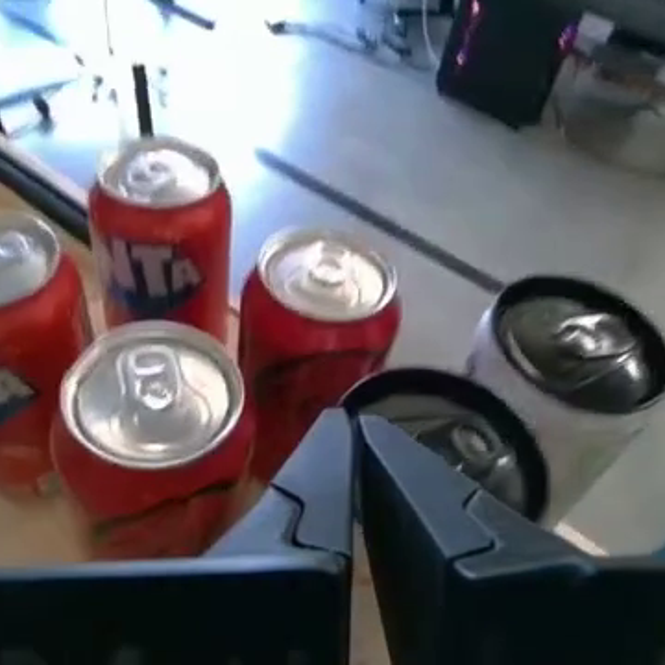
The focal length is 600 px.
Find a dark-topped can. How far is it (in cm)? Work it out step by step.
Pixel: (568, 357)
Edge pixels: (484, 316), (626, 446)
Size in pixels = √((626 - 484)² + (446 - 316)²) = 193 px
Real size ≈ 5.4 cm
Depth = focal length × real size / size in pixels = 600 × 5.4 / 193 = 16.8 cm
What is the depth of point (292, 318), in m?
0.219
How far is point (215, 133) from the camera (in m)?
2.366
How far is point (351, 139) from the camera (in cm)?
246.5
